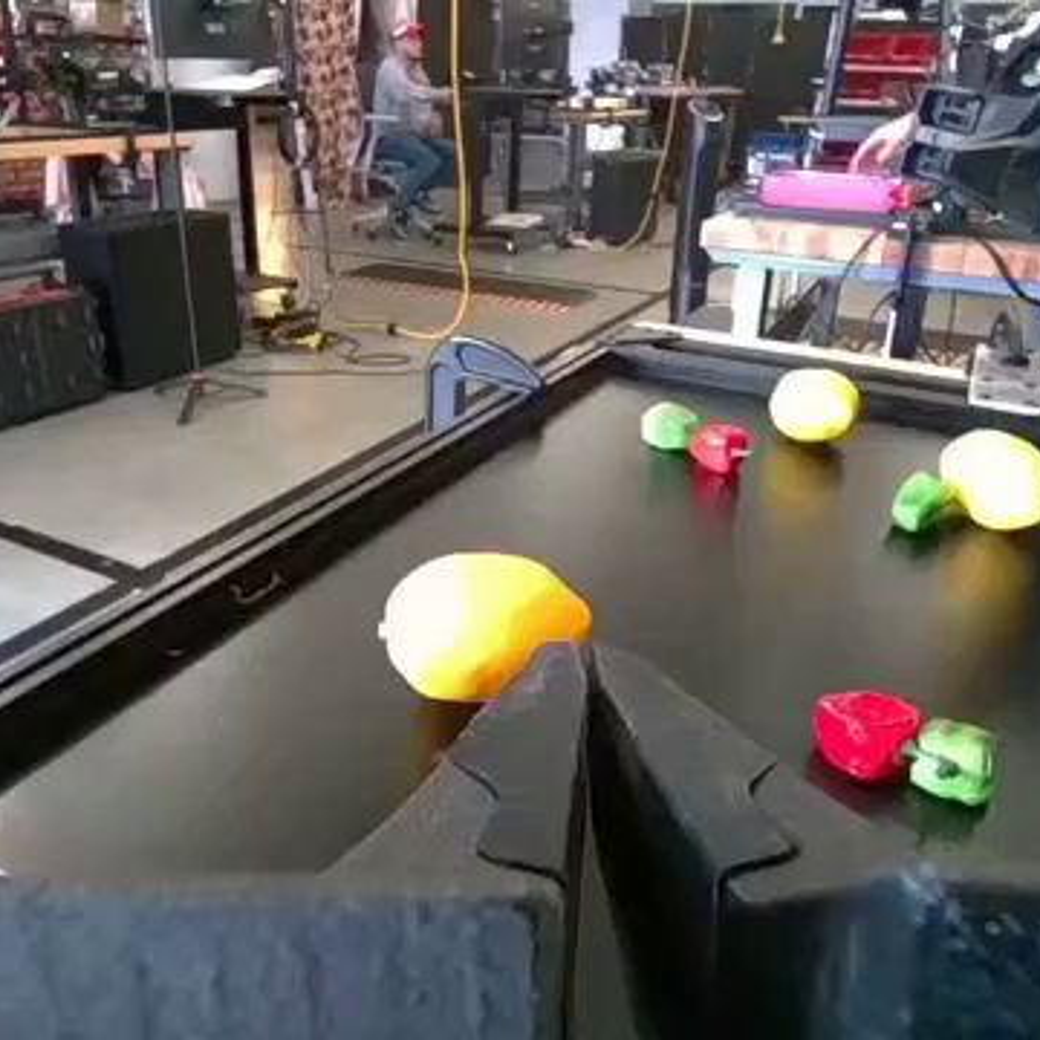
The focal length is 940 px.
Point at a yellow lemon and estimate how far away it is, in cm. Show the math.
Pixel: (478, 608)
Opposite edges: (398, 666), (553, 572)
Size in the image = sqrt((553 - 398)^2 + (666 - 572)^2) = 181 px
True size: about 7.0 cm
Distance = focal length * true size / size in the image = 940 * 7.0 / 181 = 36.4 cm
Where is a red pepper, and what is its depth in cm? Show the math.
Pixel: (868, 723)
Opposite edges: (816, 735), (914, 735)
Size in the image = 914 - 816 = 98 px
True size: about 3.3 cm
Distance = focal length * true size / size in the image = 940 * 3.3 / 98 = 31.7 cm
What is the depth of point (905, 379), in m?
0.739
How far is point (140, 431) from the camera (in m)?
2.987
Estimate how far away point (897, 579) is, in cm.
46.7
